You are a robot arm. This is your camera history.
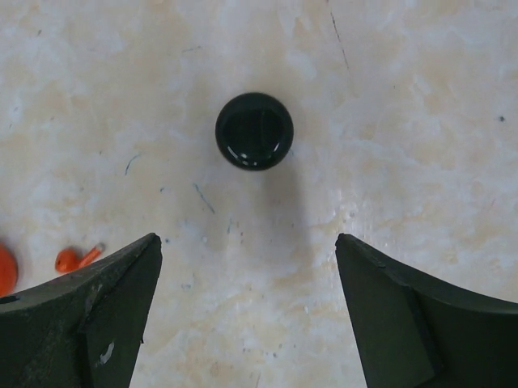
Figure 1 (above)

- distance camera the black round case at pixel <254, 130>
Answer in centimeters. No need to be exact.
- Seen from the camera, the black round case at pixel <254, 130> lies at a depth of 19 cm.
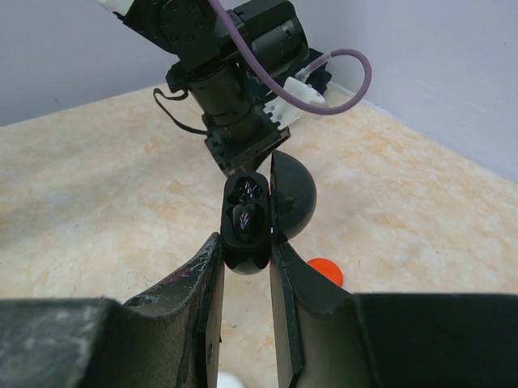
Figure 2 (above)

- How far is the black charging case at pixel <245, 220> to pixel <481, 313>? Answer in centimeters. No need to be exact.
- distance from the black charging case at pixel <245, 220> to pixel <481, 313> is roughly 10 cm
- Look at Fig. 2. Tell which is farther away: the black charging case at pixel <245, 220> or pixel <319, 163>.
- Between the black charging case at pixel <245, 220> and pixel <319, 163>, the one lying at greater depth is pixel <319, 163>.
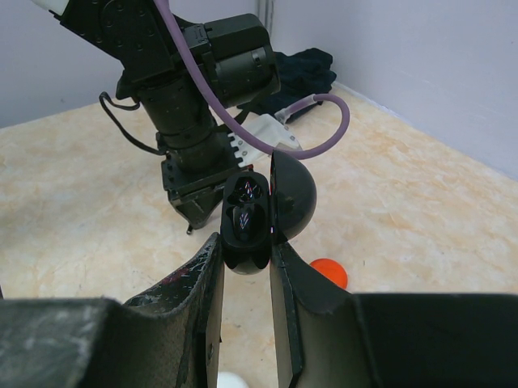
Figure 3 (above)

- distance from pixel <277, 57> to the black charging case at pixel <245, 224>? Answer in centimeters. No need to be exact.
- From pixel <277, 57> to the black charging case at pixel <245, 224> it is 66 cm.
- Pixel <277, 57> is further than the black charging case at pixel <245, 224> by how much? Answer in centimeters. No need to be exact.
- Depth-wise, pixel <277, 57> exceeds the black charging case at pixel <245, 224> by 58 cm.
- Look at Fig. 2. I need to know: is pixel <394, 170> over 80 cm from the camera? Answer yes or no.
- no
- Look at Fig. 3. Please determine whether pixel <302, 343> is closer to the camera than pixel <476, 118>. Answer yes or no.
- yes
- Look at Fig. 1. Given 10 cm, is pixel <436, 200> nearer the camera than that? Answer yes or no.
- no
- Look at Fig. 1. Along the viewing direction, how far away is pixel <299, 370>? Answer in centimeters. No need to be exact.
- The range from the camera to pixel <299, 370> is 22 cm.
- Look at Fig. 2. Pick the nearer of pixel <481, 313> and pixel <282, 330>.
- Comparing pixel <481, 313> and pixel <282, 330>, the smaller distance from the camera belongs to pixel <481, 313>.
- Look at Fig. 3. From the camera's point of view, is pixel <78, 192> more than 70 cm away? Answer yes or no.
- no
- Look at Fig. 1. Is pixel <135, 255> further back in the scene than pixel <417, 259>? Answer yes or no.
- no
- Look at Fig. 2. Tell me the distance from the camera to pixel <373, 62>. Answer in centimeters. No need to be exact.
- The image puts pixel <373, 62> at a depth of 65 cm.
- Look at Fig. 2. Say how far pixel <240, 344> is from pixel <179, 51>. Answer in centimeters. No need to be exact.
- The distance from pixel <240, 344> to pixel <179, 51> is 28 cm.
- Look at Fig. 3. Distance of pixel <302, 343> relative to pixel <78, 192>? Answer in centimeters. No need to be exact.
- The distance of pixel <78, 192> from pixel <302, 343> is about 48 cm.
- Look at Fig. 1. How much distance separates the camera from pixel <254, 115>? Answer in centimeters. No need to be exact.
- Pixel <254, 115> sits 19 cm from the camera.
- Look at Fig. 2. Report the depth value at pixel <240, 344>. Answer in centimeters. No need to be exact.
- The image puts pixel <240, 344> at a depth of 32 cm.
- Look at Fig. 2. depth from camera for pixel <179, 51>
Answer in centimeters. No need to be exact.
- Pixel <179, 51> is at a depth of 27 cm.
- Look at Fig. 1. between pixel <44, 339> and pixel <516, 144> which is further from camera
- Of pixel <44, 339> and pixel <516, 144>, the camera is farther from pixel <516, 144>.
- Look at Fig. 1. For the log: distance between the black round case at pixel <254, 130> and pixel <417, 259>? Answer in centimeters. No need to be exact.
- From the black round case at pixel <254, 130> to pixel <417, 259> it is 14 cm.
